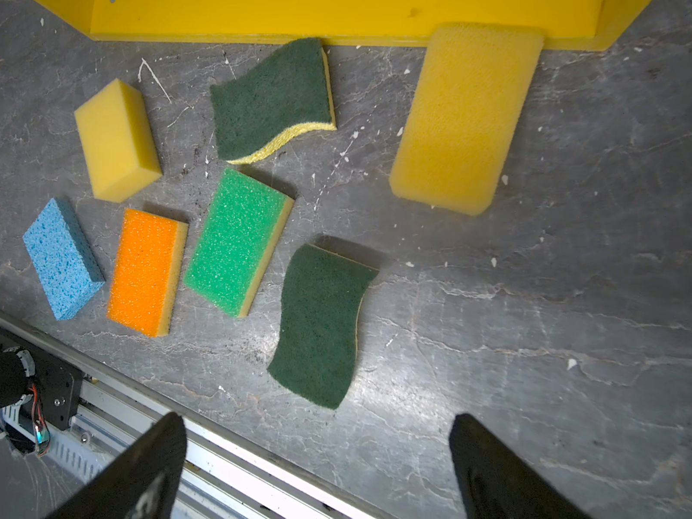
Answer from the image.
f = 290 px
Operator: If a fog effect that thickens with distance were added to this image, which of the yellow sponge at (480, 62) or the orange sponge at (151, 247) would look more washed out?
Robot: the orange sponge
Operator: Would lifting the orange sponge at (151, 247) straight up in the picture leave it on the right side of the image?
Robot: no
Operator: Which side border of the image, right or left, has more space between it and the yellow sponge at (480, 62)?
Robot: left
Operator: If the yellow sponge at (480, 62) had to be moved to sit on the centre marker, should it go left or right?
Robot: left
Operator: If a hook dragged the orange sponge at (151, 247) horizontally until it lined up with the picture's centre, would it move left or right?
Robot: right
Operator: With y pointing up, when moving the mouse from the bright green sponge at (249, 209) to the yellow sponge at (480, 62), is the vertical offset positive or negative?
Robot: positive
